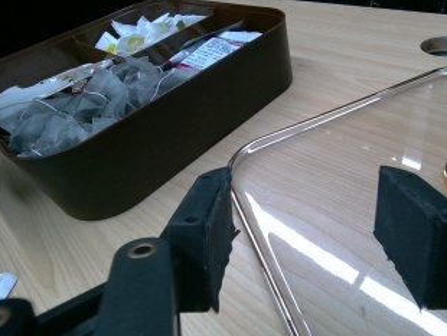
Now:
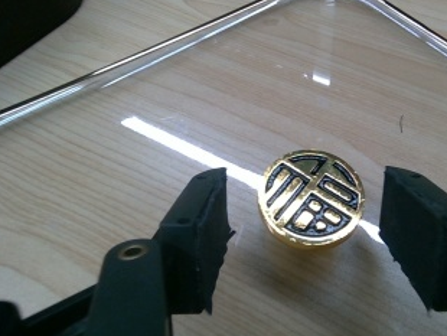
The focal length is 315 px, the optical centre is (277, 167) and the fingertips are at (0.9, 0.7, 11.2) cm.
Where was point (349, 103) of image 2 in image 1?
out of view
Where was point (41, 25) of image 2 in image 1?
[274, 93]
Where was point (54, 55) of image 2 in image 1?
[281, 109]
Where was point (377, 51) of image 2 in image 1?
out of view
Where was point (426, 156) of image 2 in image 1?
out of view
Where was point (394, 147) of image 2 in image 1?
out of view
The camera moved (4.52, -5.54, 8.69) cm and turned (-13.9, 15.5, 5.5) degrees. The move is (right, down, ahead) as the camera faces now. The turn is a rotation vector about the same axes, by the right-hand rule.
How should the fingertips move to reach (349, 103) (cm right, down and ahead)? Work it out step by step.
Same point in image 1: out of view, so can't triangulate
Depth by eye ≈ 15.3 cm
Right of the camera = (x - centre x) * depth / focal length = (349 - 277) * 15.3 / 315 = 3.5 cm
Down from the camera = (y - centre y) * depth / focal length = (103 - 167) * 15.3 / 315 = -3.1 cm
From the fingertips = (right, down, depth) - fingertips = (3.5, -3.1, 15.3) - (0.9, 0.7, 11.2) = (2.6, -3.8, 4.1) cm
If I closed now, would that point be between the fingertips? no
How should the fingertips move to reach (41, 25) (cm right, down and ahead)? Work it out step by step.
Same point in image 1: (274, 93)
Lens distortion: small
Corrected for the turn = (274, 93) rotated by (13.9, -15.5, -5.5) degrees = (169, 5)
Shift in x = 169 - 41 = 128 px
Pixels from centre = 169 - 277 = -108 px
Depth = (focal length * move right - pixels from centre * move ahead) / shift = (315 * 4.52 - (-108) * 8.69) / 128 = (1423.8 - (-938.52)) / 128 = 2362.32 / 128 = 18.5 cm
Right of the camera ≈ -14.1 cm
Down from the camera ≈ -8.4 cm
From the fingertips = (right, down, depth) - fingertips = (-14.1, -8.4, 18.5) - (0.9, 0.7, 11.2) = (-15.0, -9.1, 7.3) cm
If I closed now, would that point be between the fingertips? no
